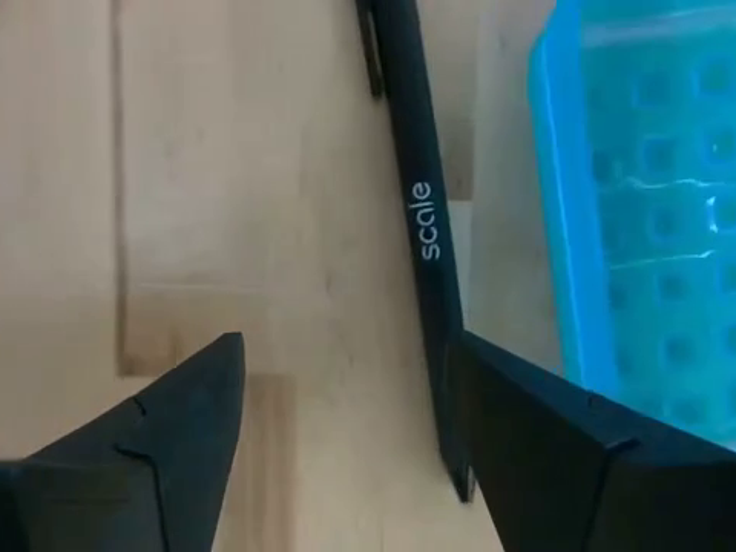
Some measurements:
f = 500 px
Q: Do we move right or left to line up with the dark pen near x=422, y=230? Tell me briefly.
A: Right, no doubt.
Q: How far laterally do the gripper fingers have to travel to be aligned with the teal lid near x=680, y=216? Tell me briefly.
A: Maybe 8.7 cm right.
Q: Quick one: depth of the dark pen near x=422, y=230? Answer in a sentence.
A: Its depth is about 12.0 cm.
Q: How far does the hand have to reach forward to get level with the teal lid near x=680, y=216? Tell me briefly.
A: Roughly 3.1 cm.
